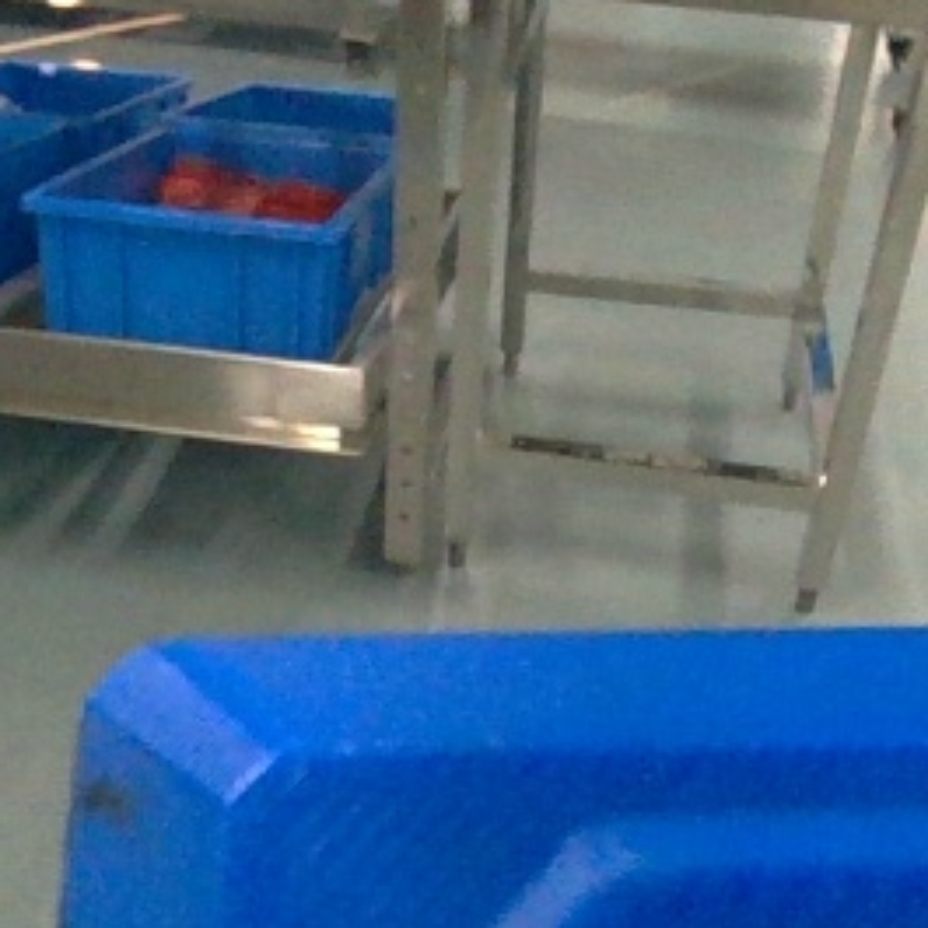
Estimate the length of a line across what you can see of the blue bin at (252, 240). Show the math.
Real span ≈ 39.1 cm
Opposite edges: (35, 216), (379, 255)
Apparent span = √((379 − 35)² + (255 − 216)²) = 346 px
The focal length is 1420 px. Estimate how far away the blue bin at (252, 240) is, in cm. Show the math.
Distance from the camera = focal length × real span ÷ apparent span = 1420 × 39.1 ÷ 346 = 160.5 cm
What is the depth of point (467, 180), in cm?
159.9
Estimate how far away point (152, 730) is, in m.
0.08
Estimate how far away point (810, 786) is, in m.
0.08
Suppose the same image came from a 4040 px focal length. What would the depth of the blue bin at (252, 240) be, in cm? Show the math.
Distance from the camera = focal length × real span ÷ apparent span = 4040 × 39.1 ÷ 346 = 456.5 cm
